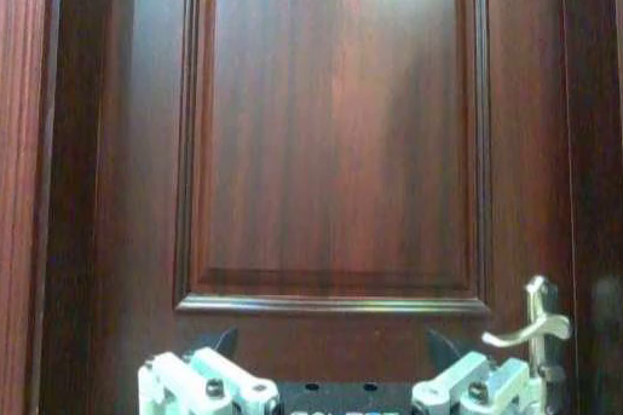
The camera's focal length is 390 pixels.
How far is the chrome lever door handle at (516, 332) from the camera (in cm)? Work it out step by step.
Actual size ≈ 11.5 cm
Opposite edges: (481, 338), (570, 325)
Apparent size = √((570 − 481)² + (338 − 325)²) = 90 px
Distance from the camera = focal length × actual size ÷ apparent size = 390 × 11.5 ÷ 90 = 49.8 cm
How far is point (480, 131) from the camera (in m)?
0.568
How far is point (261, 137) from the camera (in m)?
0.567
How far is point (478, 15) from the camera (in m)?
0.584
